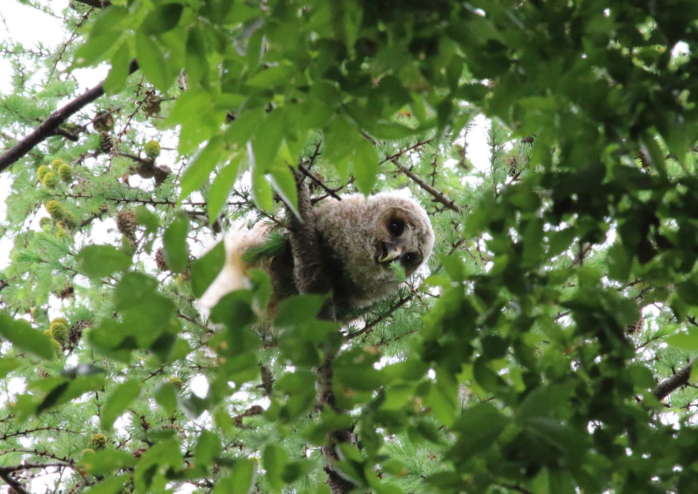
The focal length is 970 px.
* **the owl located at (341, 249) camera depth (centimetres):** 103.7
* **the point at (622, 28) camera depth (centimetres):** 57.8
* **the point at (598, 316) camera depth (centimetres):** 57.4
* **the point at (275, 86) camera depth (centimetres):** 57.8
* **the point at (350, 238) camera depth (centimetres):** 103.3
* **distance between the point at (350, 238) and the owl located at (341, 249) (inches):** 0.6
